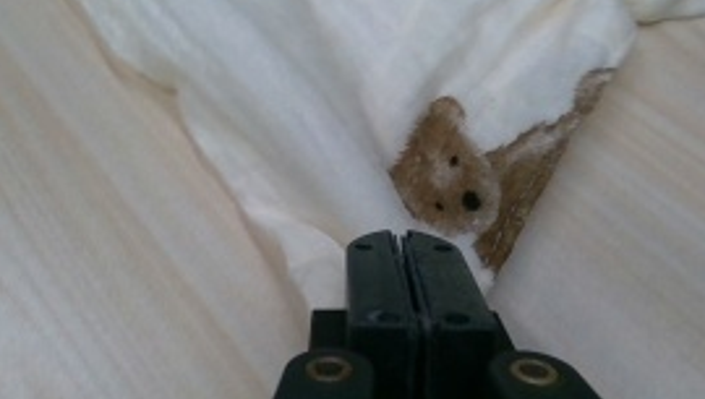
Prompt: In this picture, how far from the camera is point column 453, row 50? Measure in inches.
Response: 5.4 inches.

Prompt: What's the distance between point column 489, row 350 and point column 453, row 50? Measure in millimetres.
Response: 85 millimetres.

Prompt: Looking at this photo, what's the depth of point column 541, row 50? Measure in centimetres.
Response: 13.7 centimetres.

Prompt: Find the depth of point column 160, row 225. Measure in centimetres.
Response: 13.7 centimetres.

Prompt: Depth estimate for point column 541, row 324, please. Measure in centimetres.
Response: 12.5 centimetres.

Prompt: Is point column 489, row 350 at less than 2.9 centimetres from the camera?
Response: No.

